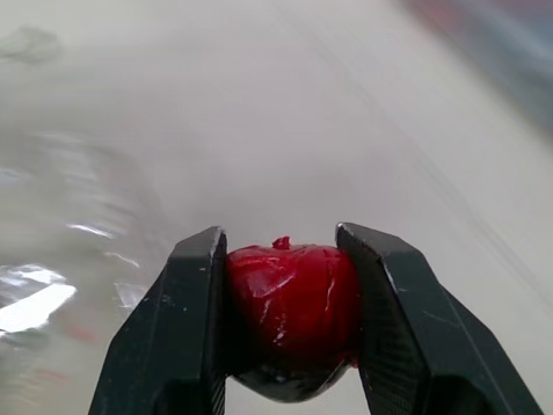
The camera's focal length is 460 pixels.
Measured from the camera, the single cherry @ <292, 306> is 8 centimeters away.
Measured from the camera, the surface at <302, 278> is 8 centimeters away.
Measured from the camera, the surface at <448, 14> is 37 centimeters away.
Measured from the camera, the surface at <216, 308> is 7 centimeters away.
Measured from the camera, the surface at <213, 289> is 7 centimeters away.
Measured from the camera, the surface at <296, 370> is 8 centimeters away.
